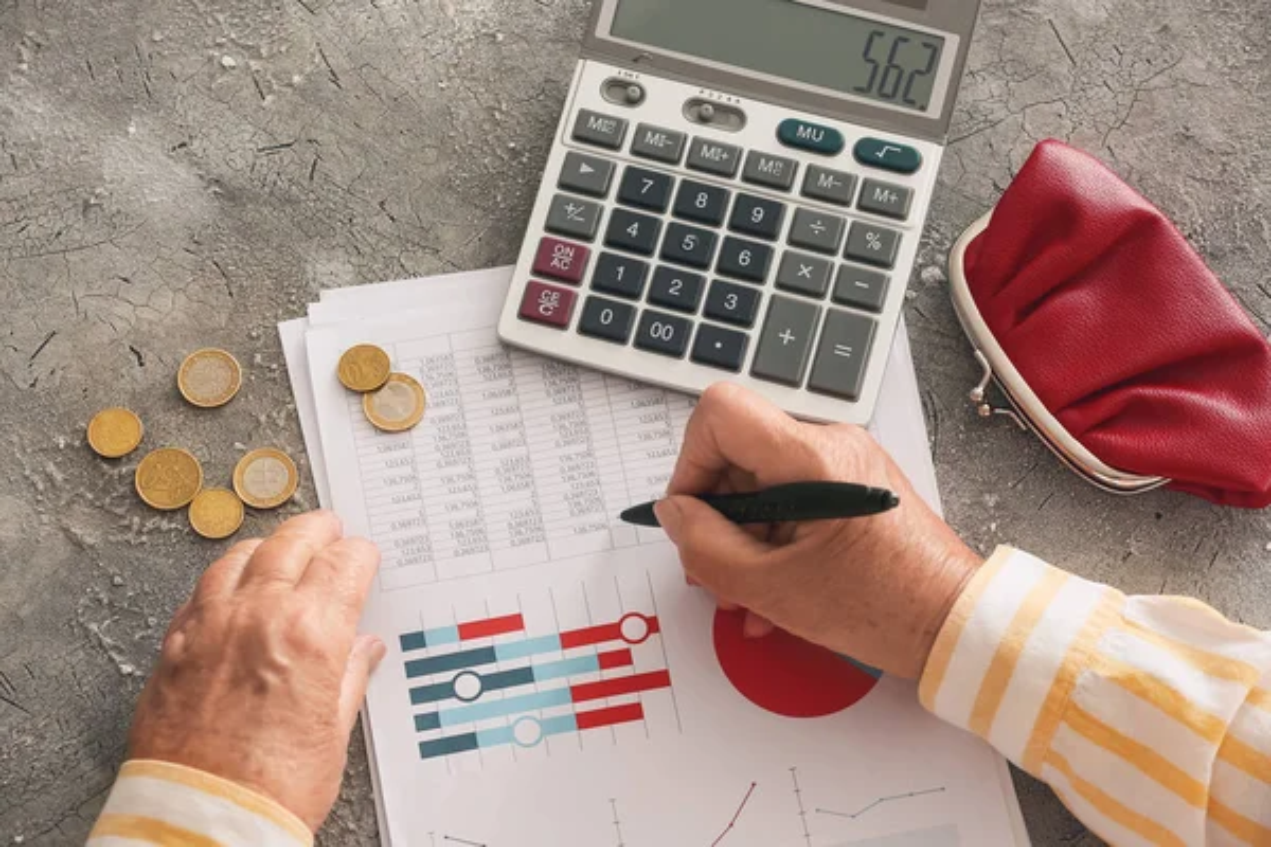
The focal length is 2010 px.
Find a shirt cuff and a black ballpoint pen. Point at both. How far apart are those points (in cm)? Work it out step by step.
Shirt cuff: at (1015, 653), depth ≈ 67.3 cm
Black ballpoint pen: at (786, 505), depth ≈ 66.5 cm
Difference across the image ≈ 9.2 cm
Depth difference = 67.3 − 66.5 = 0.8 cm
Straight-line distance = √(difference across the image² + depth difference²) = √(9.2² + 0.8²) = 9.2 cm
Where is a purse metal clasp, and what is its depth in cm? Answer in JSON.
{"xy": [1022, 390], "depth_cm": 73.4}
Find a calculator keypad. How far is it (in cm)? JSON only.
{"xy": [723, 250], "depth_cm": 73.2}
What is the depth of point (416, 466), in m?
0.73
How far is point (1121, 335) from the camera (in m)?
0.73
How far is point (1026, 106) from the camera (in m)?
0.78
